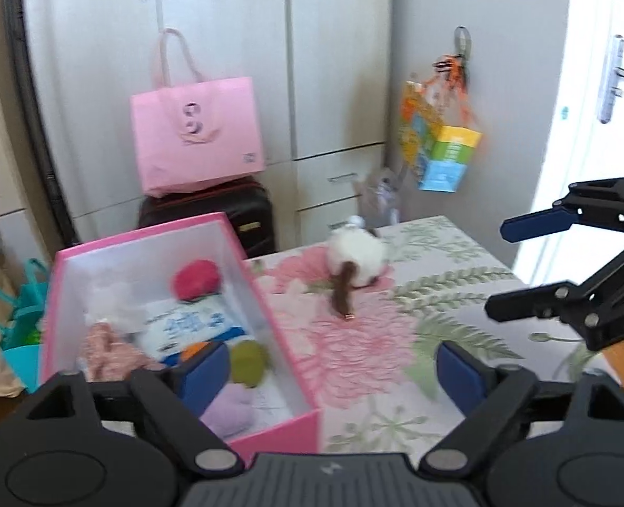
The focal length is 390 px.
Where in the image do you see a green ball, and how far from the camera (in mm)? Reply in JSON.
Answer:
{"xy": [248, 361], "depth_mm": 367}

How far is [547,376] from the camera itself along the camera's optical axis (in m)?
0.37

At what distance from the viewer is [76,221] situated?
0.99m

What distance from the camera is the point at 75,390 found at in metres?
0.07

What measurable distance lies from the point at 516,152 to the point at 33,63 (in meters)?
1.19

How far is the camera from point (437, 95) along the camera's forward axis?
3.006 ft

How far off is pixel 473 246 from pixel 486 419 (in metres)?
0.56

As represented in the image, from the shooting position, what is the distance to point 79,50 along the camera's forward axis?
0.76m

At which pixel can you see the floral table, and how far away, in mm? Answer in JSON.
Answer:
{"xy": [377, 351], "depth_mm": 422}

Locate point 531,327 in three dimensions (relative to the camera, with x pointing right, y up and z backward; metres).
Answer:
(0.277, -0.094, -0.436)

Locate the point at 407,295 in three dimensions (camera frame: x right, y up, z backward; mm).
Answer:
(122, -54, -494)

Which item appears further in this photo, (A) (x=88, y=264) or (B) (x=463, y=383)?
(A) (x=88, y=264)

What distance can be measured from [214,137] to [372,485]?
968 mm

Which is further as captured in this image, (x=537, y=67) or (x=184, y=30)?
(x=184, y=30)

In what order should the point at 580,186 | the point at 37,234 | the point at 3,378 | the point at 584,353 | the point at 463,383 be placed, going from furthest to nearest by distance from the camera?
the point at 37,234
the point at 3,378
the point at 584,353
the point at 580,186
the point at 463,383

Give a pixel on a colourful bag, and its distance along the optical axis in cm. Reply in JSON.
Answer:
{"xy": [441, 151], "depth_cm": 89.5}

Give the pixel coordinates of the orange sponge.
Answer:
[196,348]

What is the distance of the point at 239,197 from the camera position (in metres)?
0.98

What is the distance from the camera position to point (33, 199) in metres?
1.02

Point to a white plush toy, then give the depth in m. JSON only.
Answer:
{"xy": [356, 259], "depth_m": 0.470}

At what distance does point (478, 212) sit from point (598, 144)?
0.38 meters

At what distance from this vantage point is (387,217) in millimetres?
1323

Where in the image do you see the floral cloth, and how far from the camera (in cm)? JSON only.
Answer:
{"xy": [106, 351], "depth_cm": 31.5}
